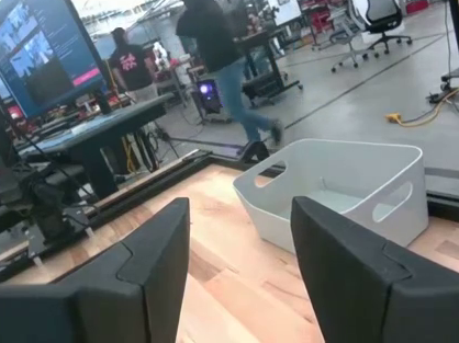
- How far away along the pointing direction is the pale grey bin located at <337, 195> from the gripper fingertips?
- In the pointing direction, the distance still to close between the jaws and the pale grey bin located at <337, 195> is 33.7 cm.
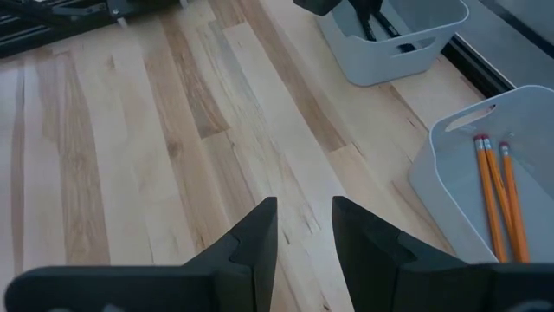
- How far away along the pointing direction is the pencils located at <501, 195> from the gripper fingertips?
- In the pointing direction, the distance still to close between the jaws and the pencils located at <501, 195> is 16.6 cm.
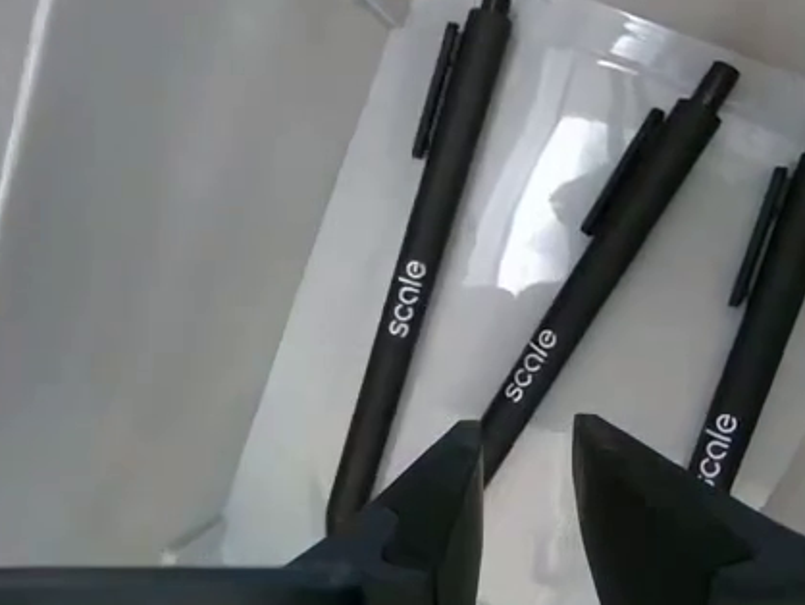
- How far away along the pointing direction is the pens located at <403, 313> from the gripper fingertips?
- In the pointing direction, the distance still to close between the jaws and the pens located at <403, 313> is 4.7 cm.
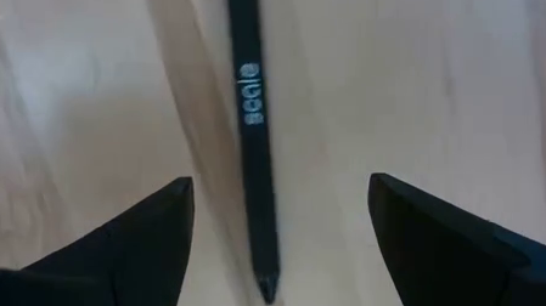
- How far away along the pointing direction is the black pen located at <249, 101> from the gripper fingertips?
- In the pointing direction, the distance still to close between the jaws and the black pen located at <249, 101> is 1.9 cm.
